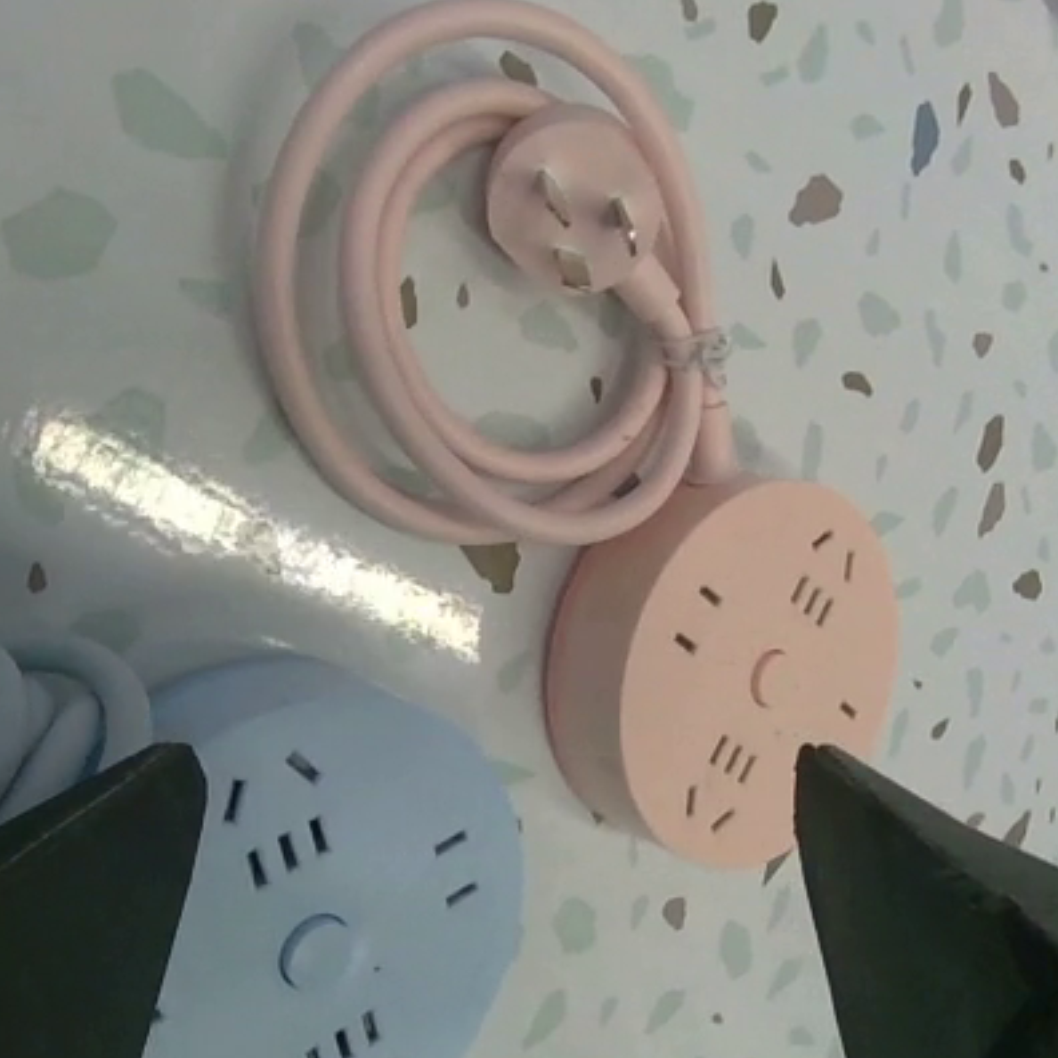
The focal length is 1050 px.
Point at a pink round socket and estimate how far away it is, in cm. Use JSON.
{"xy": [728, 645], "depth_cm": 24.9}
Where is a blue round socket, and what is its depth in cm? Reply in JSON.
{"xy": [324, 947], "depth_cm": 19.4}
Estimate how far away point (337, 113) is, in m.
0.189
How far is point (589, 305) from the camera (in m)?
0.248
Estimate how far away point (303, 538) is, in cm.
21.4
